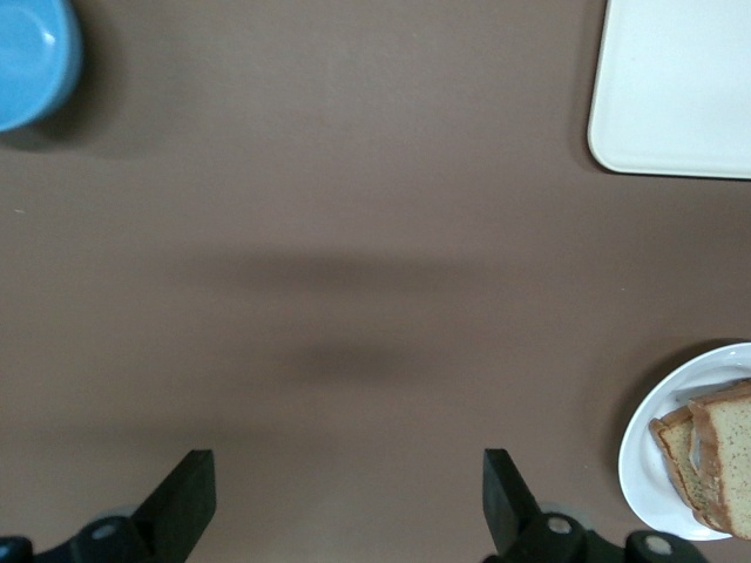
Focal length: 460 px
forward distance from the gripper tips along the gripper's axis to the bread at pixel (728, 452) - 22.8 cm
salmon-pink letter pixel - Salmon-pink letter not found
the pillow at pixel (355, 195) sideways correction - Not in this picture
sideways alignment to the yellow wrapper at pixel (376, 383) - Not found
